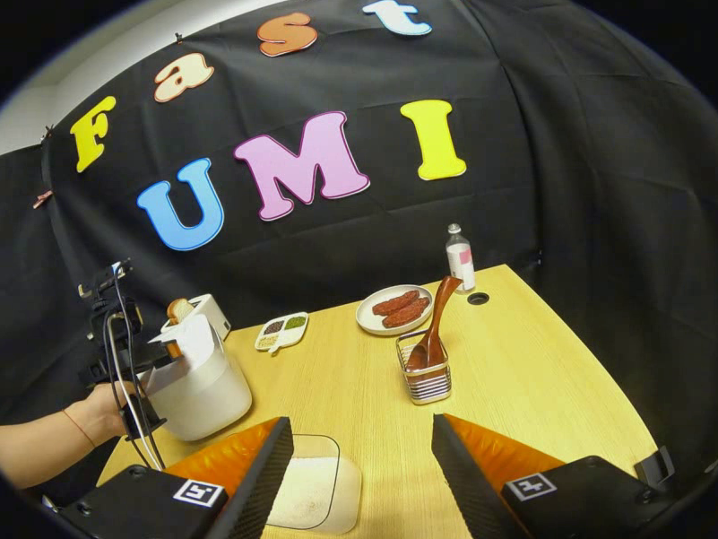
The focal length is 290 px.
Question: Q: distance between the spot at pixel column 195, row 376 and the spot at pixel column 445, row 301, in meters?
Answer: Looks like 0.455 meters.

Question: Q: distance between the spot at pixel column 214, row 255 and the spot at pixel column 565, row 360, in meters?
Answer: Looks like 1.001 meters.

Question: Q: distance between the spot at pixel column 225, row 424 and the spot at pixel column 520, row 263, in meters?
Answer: Looks like 1.052 meters.

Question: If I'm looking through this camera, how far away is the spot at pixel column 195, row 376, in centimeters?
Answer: It's roughly 41.2 centimeters from the lens.

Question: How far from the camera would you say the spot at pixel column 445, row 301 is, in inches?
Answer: That's 17.5 inches.

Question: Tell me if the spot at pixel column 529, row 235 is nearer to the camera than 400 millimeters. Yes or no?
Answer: no

